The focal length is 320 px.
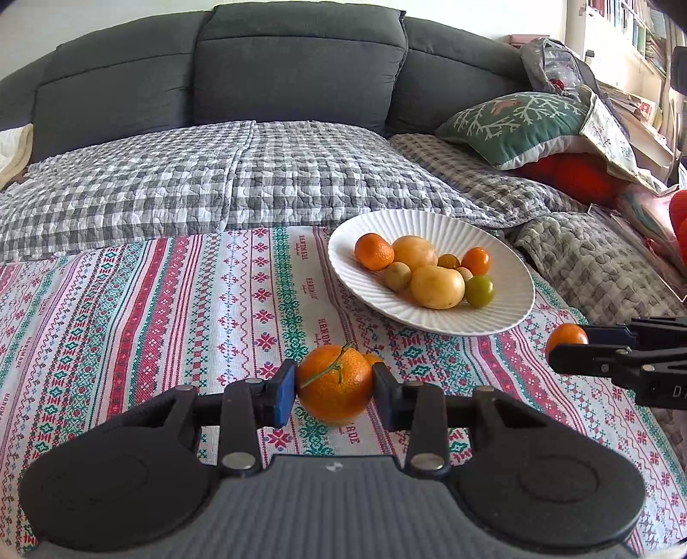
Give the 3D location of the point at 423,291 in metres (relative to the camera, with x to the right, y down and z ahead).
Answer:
(0.078, -0.002, 0.274)

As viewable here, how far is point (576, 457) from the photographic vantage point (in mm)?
48

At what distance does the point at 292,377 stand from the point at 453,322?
0.171 m

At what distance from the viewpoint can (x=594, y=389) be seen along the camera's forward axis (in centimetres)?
22.1

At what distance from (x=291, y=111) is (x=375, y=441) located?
806 mm

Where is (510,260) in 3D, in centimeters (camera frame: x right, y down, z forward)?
(19.7, -3.7, 31.7)

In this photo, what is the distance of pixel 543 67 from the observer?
630 mm

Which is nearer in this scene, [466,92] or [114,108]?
[114,108]

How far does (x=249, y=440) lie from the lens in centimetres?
7.0

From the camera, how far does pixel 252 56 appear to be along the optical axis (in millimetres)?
667

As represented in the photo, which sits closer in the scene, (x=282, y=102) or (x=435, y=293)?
(x=435, y=293)

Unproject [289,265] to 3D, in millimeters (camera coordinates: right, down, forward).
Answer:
(-48, -31, 344)

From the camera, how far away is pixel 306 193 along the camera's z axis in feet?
1.308

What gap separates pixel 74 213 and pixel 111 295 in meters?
0.179

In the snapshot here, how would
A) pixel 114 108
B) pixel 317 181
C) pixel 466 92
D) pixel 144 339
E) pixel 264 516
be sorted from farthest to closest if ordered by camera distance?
pixel 466 92, pixel 114 108, pixel 317 181, pixel 144 339, pixel 264 516

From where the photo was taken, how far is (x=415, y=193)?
42.1 centimetres

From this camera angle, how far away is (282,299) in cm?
29.5

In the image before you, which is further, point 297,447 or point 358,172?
point 358,172

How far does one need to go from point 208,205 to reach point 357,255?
202 mm

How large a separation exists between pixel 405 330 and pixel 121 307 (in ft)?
0.890

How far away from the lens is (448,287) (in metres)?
0.268

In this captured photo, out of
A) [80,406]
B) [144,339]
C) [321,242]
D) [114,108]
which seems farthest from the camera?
[114,108]

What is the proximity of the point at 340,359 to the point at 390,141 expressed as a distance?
0.813 meters
